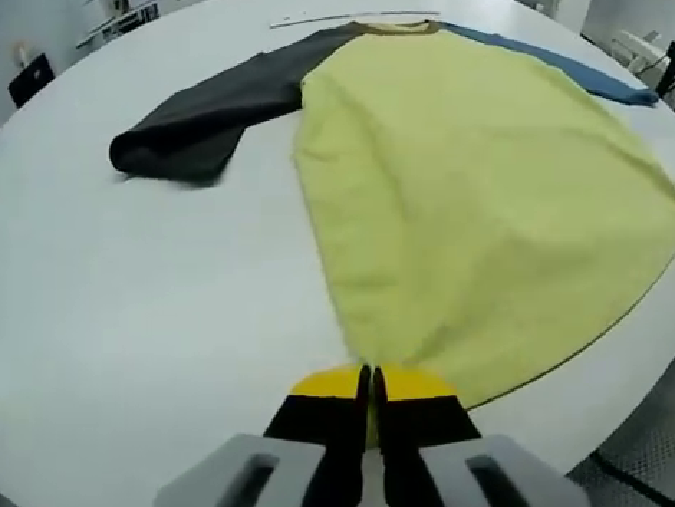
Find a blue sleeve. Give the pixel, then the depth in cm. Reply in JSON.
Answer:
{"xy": [569, 66], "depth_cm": 29.1}

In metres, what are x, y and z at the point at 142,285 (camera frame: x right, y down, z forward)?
(-0.118, 0.020, 0.155)

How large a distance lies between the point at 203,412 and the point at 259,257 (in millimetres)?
86

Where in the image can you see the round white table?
(81, 287)

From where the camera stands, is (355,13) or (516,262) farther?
(355,13)

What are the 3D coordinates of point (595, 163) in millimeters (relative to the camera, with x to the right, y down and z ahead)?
(216, -74, 178)

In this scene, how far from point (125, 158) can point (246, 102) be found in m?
0.115

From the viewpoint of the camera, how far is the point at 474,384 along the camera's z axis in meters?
0.114

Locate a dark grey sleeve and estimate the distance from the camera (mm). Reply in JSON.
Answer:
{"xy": [203, 124], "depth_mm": 213}

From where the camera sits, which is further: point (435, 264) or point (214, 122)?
point (214, 122)

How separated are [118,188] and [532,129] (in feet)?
1.147

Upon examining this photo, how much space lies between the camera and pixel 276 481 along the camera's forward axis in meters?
0.050

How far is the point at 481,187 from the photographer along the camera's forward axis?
0.164m

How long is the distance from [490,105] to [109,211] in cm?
32.9

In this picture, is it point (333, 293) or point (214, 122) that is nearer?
point (333, 293)

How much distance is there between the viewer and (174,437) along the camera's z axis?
0.112 meters

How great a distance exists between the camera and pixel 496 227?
0.474 feet

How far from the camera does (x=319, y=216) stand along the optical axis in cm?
16.9

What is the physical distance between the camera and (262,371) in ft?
0.425

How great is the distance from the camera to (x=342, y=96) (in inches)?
8.81
